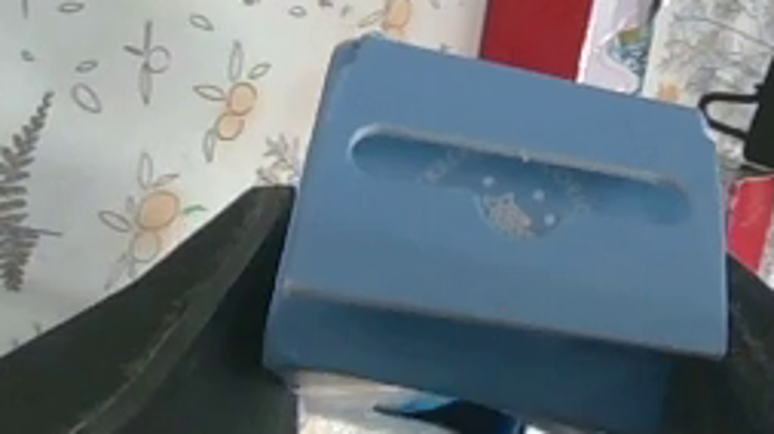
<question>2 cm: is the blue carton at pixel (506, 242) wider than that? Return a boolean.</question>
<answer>True</answer>
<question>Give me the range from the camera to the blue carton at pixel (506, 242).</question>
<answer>Approx. 10.8 cm</answer>
